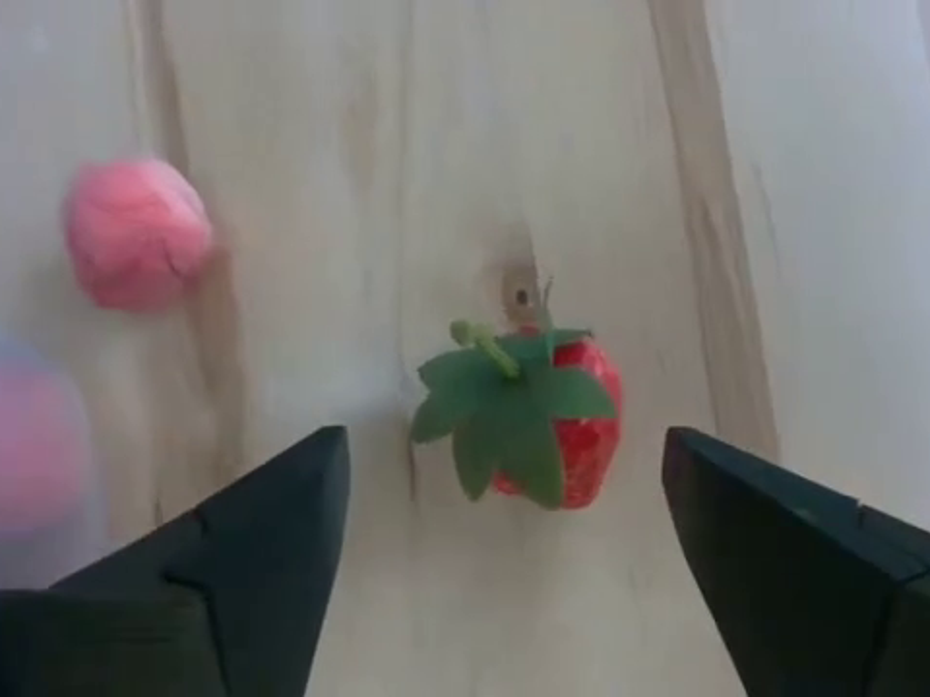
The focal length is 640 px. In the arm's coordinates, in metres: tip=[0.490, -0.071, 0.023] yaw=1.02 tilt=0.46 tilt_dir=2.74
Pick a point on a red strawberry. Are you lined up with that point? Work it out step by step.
Red strawberry: at (529, 419)
Going straight down, the gripper lands at: (524, 455)
Gap right in the image ~ 0.000 m
Gap up in the image ~ 0.007 m
Image right, in the arm's axes = (cos(yaw), sin(yaw)) = (cos(1.02), sin(1.02)) = (0.523, 0.852)
Image up, in the arm's axes = (-sin(yaw), cos(yaw)) = (-0.852, 0.523)
Move = gap right * image right + gap up * image up = 0.000 * (0.523, 0.852) + 0.007 * (-0.852, 0.523) = (-0.006, 0.004) m
Goal = tip + move = (0.490, -0.071) + (-0.006, 0.004) = (0.484, -0.067) m
Distance to move = sqrt((-0.006)**2 + 0.004**2) = 0.007 m
Lined up (within 0.02 m)? 0.007 < 0.02, so yes
